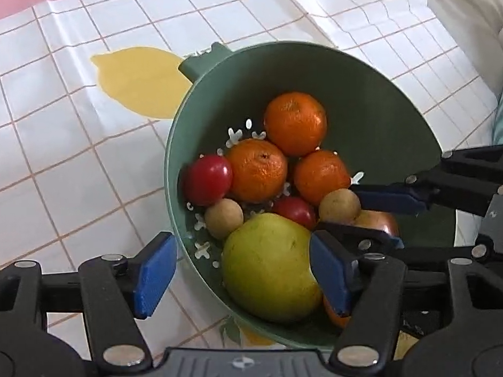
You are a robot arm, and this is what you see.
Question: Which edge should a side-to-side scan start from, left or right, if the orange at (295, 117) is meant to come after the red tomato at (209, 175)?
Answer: left

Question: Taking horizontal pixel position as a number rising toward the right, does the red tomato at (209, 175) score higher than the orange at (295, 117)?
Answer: no

